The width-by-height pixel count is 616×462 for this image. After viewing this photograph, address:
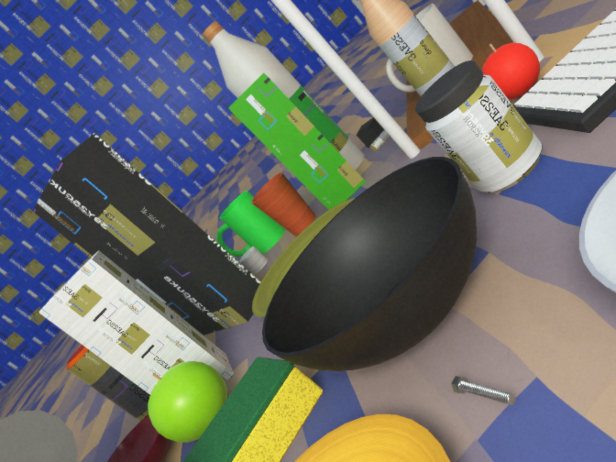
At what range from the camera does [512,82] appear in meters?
0.528

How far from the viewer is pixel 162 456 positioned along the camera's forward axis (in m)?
0.542

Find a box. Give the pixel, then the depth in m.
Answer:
(296,142), 0.723 m

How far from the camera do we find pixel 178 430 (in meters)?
0.493

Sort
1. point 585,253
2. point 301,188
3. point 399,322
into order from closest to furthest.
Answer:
point 585,253 → point 399,322 → point 301,188

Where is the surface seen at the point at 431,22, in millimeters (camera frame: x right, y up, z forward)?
(172, 291, 709)

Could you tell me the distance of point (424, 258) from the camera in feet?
0.986

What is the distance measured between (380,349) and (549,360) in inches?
3.91

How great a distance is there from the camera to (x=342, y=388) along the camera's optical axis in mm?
403

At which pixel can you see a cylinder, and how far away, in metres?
(253, 260), 0.816 metres

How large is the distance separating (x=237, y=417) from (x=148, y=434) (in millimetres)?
257

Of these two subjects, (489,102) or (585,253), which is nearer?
(585,253)

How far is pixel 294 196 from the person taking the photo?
0.788 meters

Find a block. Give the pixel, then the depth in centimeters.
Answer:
[369, 132], 85.8 centimeters

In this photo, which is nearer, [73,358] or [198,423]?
[198,423]

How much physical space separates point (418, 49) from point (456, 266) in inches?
16.95

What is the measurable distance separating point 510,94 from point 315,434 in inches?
15.63

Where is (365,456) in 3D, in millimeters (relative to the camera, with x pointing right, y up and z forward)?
(35, -136, 308)

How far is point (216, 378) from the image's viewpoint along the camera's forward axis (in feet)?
1.710

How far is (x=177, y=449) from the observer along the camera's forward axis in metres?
0.557
